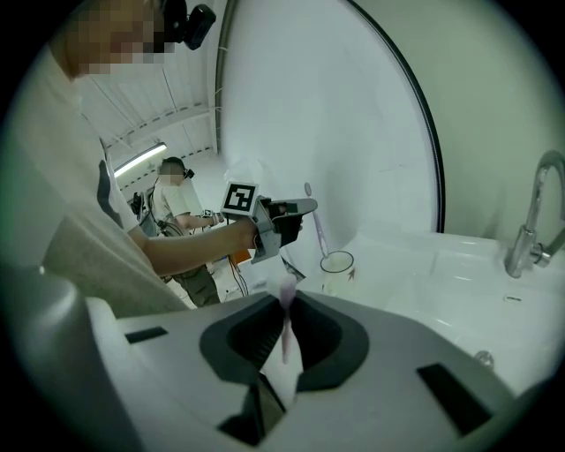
Estimate, in the real 3D scene, the distance from the cup at <335, 264> to the spot at pixel <202, 115>.
Options: 106.5 in | 218.6 in
106.5 in
What is the Euclidean distance between the spot at pixel <267, 225> and the spot at pixel <244, 261>?
Options: 55.9 in | 102.6 in
55.9 in
Using depth, how far is the spot at pixel <290, 244> from the spot at pixel <376, 239>?
Options: 66.5 in | 23.4 in | 39.4 in
39.4 in
